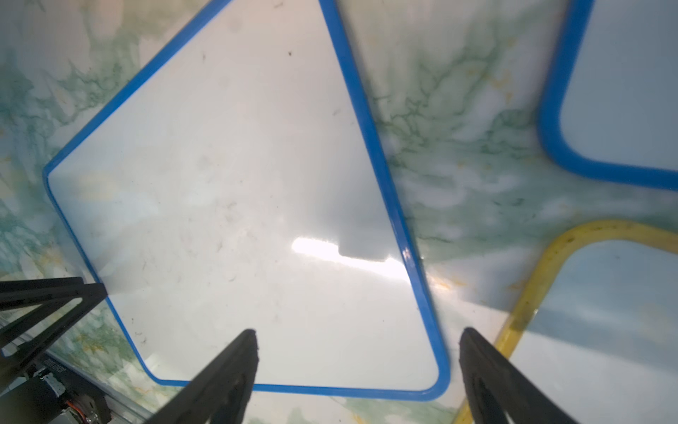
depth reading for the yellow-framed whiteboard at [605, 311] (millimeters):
92
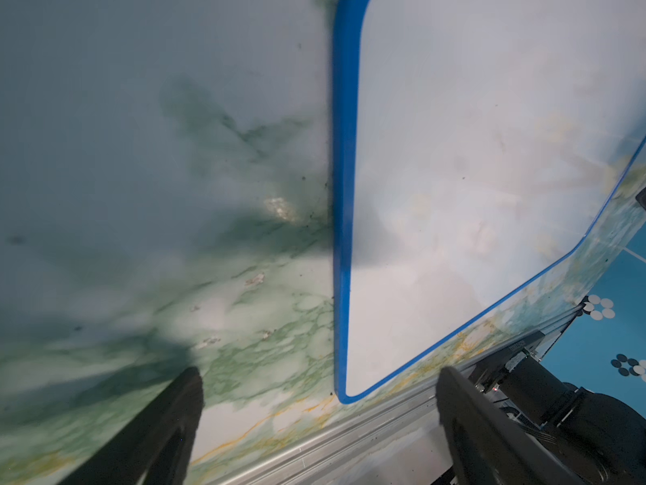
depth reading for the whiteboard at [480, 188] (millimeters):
139
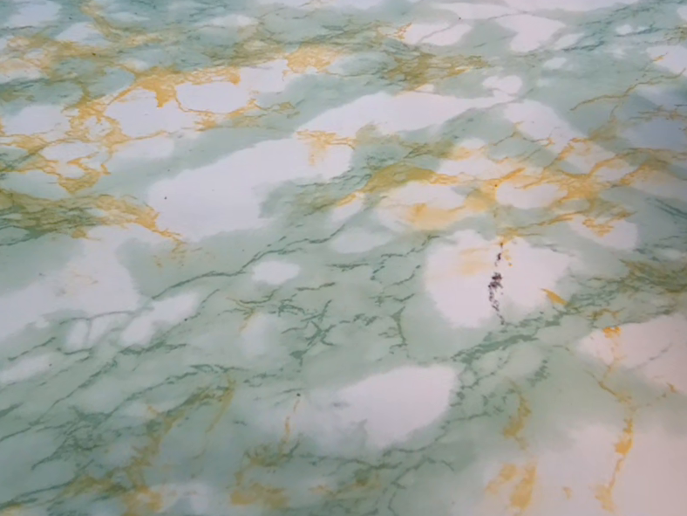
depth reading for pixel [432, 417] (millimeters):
193
